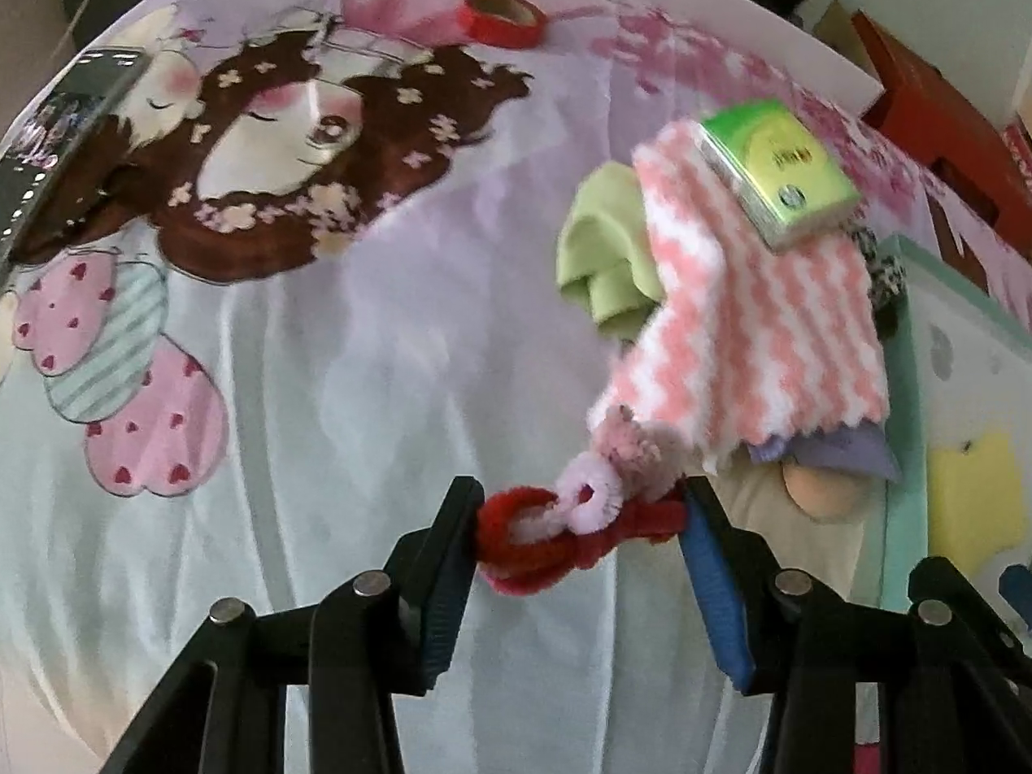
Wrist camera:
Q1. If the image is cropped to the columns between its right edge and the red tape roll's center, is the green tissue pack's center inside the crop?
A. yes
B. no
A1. A

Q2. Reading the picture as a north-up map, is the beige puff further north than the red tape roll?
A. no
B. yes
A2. A

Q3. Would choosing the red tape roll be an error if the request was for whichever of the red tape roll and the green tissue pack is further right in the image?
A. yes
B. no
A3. A

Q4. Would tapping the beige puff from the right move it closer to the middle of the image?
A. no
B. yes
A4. B

